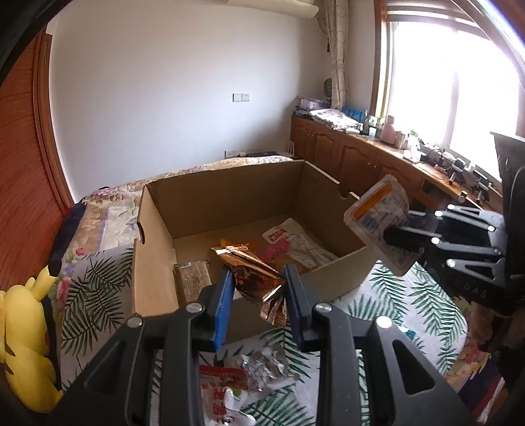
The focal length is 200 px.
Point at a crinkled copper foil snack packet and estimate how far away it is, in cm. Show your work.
Location: (259, 283)
Edge pixels: (241, 293), (271, 267)
Span in the image = √((271 − 241)² + (293 − 267)²) = 40 px
True span ≈ 2.3 cm
Distance from the camera = focal length × true span / span in the image = 200 × 2.3 / 40 = 11.5 cm
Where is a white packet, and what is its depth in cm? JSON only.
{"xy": [383, 206], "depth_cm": 16.2}
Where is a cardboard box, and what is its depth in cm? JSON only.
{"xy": [186, 213], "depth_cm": 35.1}
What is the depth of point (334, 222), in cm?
34.0
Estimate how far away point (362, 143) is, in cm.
130.6
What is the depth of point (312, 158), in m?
1.949
